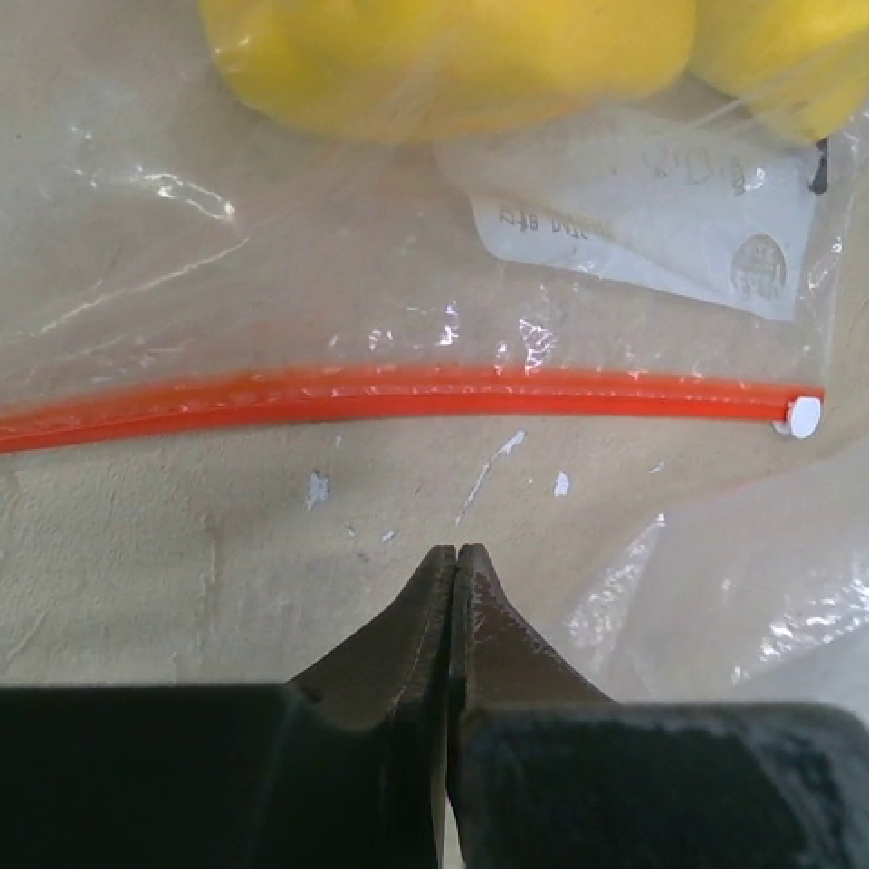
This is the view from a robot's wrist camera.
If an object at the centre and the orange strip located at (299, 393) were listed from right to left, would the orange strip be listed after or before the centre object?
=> After
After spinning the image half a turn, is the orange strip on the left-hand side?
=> No
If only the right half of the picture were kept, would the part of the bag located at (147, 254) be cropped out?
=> Yes
